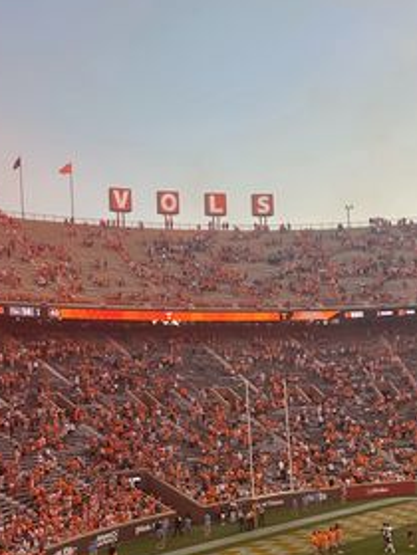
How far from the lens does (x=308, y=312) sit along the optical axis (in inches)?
2577

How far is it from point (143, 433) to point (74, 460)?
20.9 ft

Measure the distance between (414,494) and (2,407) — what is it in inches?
811

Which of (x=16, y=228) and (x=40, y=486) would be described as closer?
(x=40, y=486)

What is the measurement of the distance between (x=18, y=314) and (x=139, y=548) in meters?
20.4

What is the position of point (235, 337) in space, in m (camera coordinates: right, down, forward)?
(1.80, 4.16, 64.42)

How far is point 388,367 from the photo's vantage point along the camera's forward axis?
6238 centimetres

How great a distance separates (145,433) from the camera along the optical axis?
46052 mm

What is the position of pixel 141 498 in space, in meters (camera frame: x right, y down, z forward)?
(-2.73, 9.15, 38.30)

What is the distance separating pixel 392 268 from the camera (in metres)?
72.9

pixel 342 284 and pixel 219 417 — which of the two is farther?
pixel 342 284

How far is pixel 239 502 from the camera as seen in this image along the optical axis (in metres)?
40.4

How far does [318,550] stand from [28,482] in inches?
460

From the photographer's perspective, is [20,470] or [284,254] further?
[284,254]

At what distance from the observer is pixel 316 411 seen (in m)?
55.4

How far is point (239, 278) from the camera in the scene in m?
70.3

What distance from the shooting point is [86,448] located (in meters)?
42.0

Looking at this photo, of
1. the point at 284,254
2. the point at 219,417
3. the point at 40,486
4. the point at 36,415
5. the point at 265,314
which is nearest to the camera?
the point at 40,486

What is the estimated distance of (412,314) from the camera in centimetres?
6736

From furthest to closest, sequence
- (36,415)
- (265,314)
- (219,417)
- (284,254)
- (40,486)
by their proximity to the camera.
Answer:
(284,254) → (265,314) → (219,417) → (36,415) → (40,486)

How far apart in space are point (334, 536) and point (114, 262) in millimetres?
37664

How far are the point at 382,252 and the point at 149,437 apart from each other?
36.1 meters

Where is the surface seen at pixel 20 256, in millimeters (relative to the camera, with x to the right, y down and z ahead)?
(-12166, -1355, 60550)
